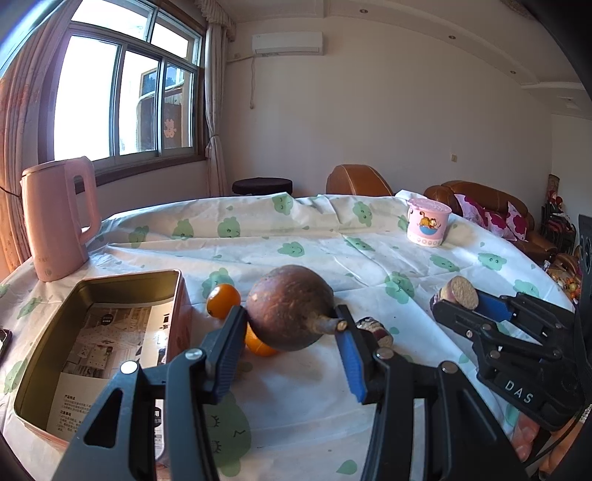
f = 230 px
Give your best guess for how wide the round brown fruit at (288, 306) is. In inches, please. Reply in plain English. A grasp on the round brown fruit at (288, 306) requires a jaw opening of about 1.8 in.
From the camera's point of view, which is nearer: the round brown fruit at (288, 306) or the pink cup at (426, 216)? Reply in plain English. Between the round brown fruit at (288, 306) and the pink cup at (426, 216), the one more in the foreground is the round brown fruit.
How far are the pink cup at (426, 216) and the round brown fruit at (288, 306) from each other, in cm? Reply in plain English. The vector from the pink cup at (426, 216) to the round brown fruit at (288, 306) has a length of 40.7 cm.
